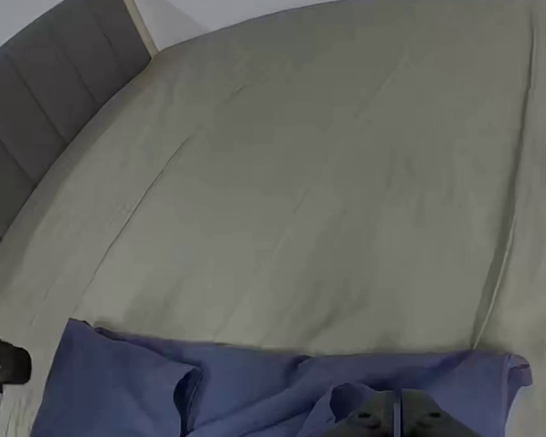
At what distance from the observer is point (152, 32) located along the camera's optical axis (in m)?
1.22

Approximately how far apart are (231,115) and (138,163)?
0.18m

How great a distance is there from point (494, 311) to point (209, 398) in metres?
0.24

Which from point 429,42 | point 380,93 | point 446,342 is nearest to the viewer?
point 446,342

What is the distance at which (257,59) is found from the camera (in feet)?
2.45

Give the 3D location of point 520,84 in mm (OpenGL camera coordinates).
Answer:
(331, 202, -395)

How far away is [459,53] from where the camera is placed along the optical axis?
500 mm

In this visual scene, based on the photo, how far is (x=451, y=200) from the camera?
312mm

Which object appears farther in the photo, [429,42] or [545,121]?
[429,42]

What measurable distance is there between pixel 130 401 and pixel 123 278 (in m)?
0.17

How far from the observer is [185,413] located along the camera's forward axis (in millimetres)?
273

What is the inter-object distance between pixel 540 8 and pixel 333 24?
491 millimetres

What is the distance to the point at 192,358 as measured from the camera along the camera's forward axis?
312 mm

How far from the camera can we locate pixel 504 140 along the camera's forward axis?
1.105 feet

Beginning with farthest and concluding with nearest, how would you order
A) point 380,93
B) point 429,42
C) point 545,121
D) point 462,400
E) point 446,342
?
point 429,42 → point 380,93 → point 545,121 → point 446,342 → point 462,400

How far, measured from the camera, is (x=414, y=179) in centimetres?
34.7

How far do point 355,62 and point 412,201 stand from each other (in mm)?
357

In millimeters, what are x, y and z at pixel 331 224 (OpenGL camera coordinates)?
(57, -6, -351)

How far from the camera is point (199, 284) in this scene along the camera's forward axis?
372 mm

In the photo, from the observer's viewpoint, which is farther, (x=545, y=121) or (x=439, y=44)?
(x=439, y=44)

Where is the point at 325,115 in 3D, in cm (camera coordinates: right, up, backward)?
(6.8, 14.5, -48.8)

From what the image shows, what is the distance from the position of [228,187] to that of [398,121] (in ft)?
0.76

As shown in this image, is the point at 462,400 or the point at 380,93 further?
the point at 380,93
